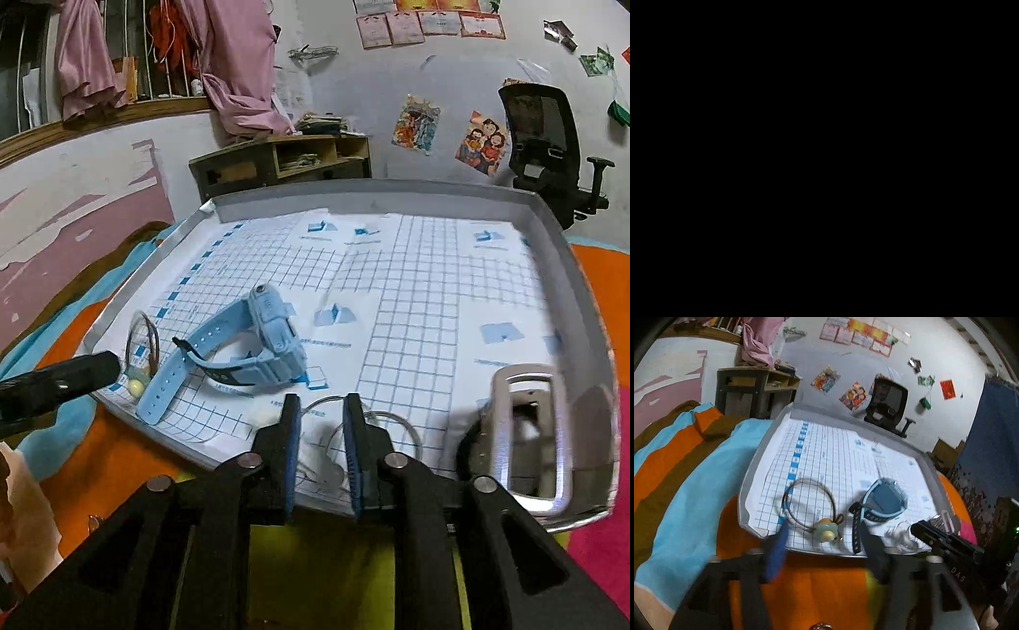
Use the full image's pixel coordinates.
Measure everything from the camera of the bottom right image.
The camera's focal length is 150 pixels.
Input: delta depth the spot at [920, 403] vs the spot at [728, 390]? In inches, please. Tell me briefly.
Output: 37.4 inches farther.
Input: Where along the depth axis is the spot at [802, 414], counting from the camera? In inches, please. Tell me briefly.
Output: 10.5 inches, roughly.
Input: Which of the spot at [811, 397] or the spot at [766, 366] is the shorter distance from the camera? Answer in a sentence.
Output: It looks like the spot at [766, 366] is nearer.
